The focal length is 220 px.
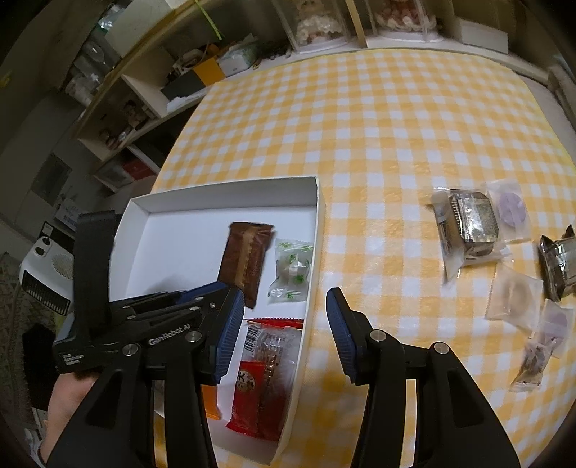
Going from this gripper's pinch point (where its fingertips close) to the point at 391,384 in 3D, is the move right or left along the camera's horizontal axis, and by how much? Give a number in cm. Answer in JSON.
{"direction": "right", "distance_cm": 3.0}

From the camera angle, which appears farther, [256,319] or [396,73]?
[396,73]

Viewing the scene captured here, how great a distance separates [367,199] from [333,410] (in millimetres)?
218

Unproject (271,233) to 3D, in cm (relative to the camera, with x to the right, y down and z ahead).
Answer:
(-1.3, -0.3, 24.2)

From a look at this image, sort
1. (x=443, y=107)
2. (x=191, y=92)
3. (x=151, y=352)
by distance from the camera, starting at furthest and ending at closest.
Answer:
(x=191, y=92) → (x=443, y=107) → (x=151, y=352)

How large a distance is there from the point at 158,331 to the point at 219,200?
0.629ft

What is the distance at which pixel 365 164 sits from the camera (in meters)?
0.242

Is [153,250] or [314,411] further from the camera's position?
[153,250]

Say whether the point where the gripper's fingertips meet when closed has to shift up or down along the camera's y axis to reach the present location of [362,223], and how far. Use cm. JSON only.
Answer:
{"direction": "up", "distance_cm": 5.0}

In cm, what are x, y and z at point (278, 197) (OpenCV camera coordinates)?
(-0.6, -4.3, 24.4)

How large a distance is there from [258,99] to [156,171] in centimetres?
86.5

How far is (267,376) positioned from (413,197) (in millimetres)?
227

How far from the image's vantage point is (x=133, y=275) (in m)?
0.309

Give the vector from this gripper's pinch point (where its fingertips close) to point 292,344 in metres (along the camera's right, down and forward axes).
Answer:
(0.007, 0.054, 0.040)

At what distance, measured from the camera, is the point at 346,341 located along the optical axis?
0.075 metres

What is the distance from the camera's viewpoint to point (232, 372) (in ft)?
0.646

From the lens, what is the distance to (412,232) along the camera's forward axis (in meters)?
0.198

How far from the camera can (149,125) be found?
695 millimetres

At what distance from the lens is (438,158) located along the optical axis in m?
0.208

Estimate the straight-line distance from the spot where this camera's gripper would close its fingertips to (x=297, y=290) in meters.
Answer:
0.077

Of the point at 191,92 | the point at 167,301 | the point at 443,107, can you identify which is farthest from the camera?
the point at 191,92

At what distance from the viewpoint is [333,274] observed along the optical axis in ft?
0.697

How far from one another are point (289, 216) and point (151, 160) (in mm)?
1020

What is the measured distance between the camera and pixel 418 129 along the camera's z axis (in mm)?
230

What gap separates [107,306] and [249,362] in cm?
12.3

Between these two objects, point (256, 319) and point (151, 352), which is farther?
point (256, 319)

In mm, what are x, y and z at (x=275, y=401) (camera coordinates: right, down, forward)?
(-7, 139, 148)
